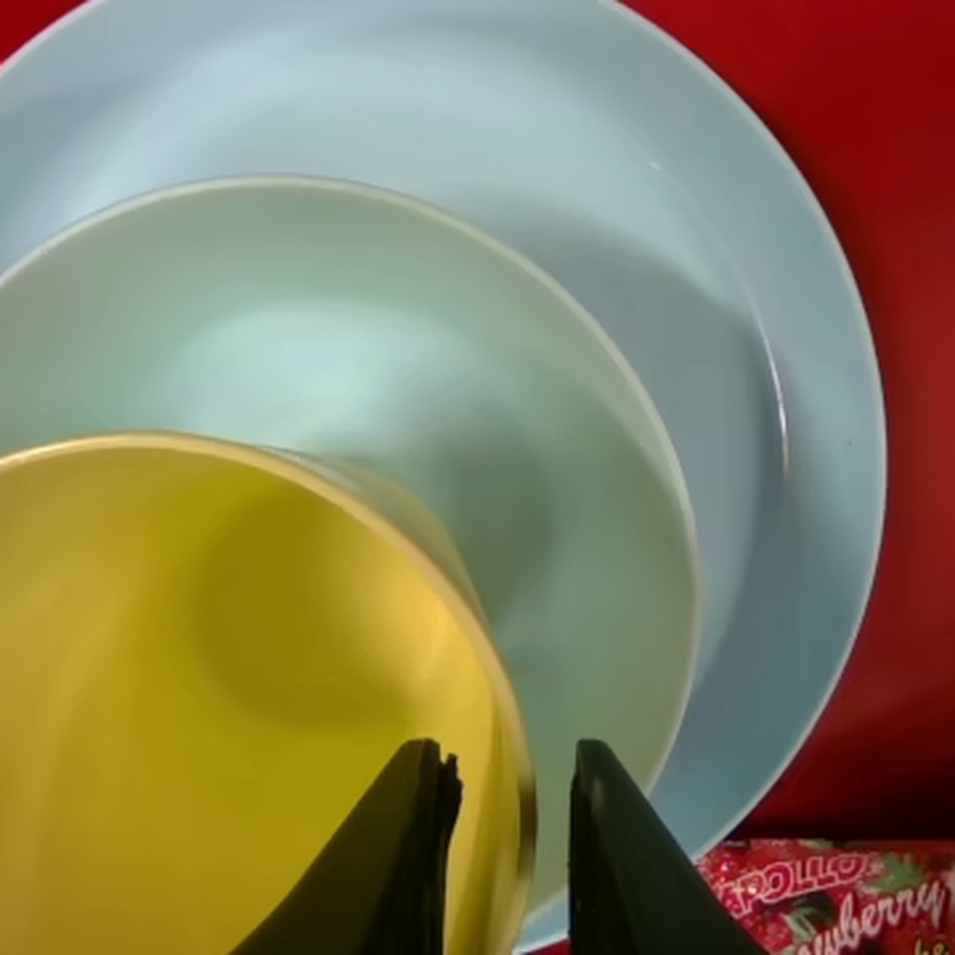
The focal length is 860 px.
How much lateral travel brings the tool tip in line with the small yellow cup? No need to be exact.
The lateral offset of the small yellow cup from the gripper fingertips is 2 in left.
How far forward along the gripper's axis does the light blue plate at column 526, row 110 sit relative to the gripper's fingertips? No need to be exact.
The remaining forward travel before the fingers are even with the light blue plate at column 526, row 110 is 4 in.
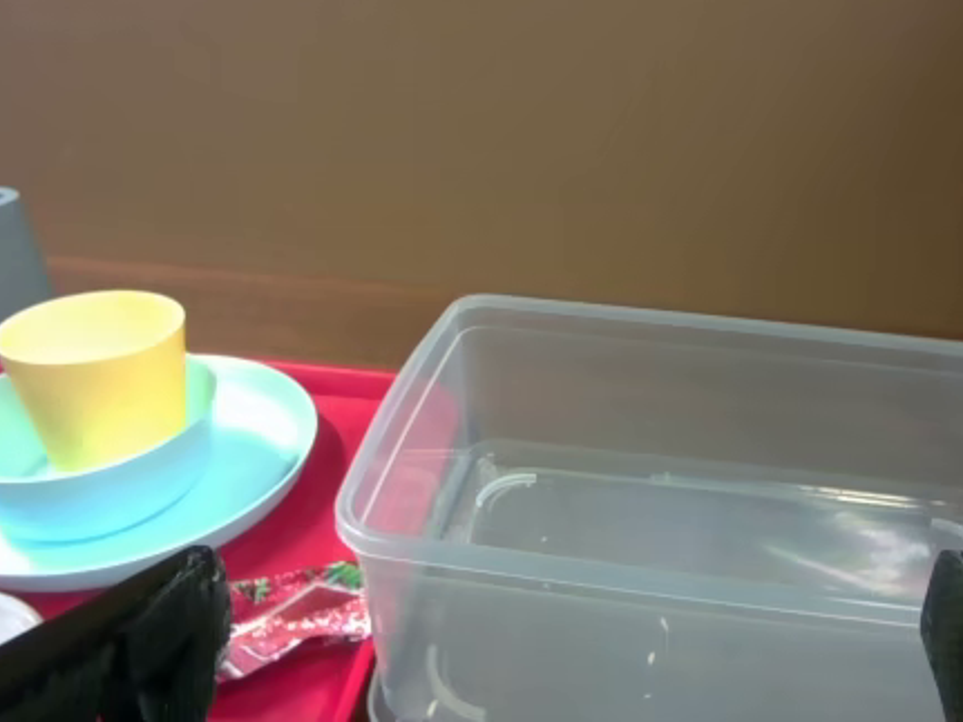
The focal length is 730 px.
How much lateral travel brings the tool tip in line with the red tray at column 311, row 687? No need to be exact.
The lateral offset of the red tray from the gripper fingertips is 4 in left.
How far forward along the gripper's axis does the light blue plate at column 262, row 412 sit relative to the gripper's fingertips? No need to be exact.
The remaining forward travel before the fingers are even with the light blue plate at column 262, row 412 is 11 in.
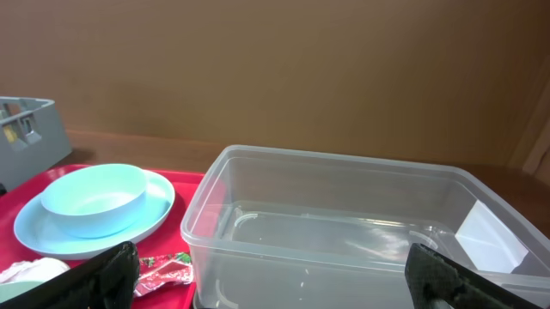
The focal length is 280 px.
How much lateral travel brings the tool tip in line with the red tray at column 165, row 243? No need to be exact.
The lateral offset of the red tray from the gripper fingertips is 5 in left.
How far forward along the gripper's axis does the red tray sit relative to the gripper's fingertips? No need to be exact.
The remaining forward travel before the fingers are even with the red tray is 7 in.
